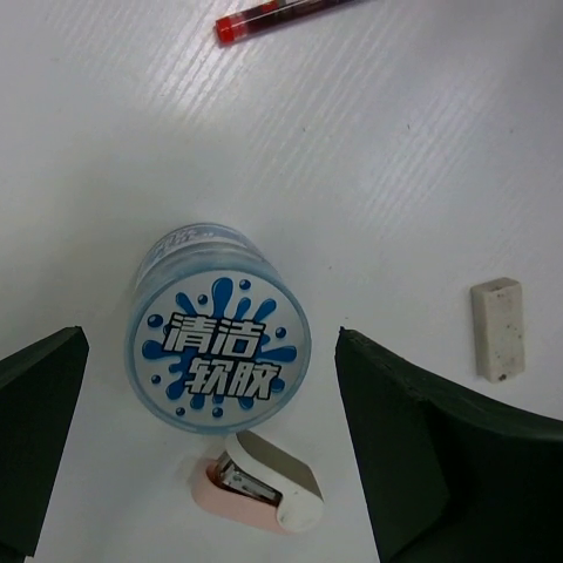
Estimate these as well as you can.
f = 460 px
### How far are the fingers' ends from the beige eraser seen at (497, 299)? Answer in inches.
6.5

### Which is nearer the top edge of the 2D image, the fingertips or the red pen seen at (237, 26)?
the red pen seen at (237, 26)

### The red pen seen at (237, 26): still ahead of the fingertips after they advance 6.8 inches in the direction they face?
no

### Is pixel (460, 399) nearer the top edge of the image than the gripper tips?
no

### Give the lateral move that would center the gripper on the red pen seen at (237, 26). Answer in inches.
right by 0.5

